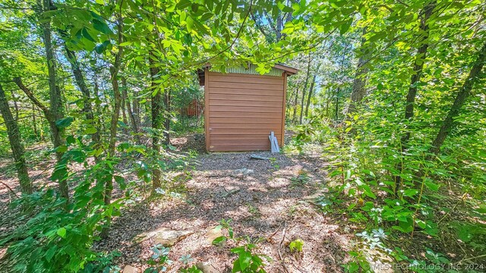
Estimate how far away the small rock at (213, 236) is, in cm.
182.2
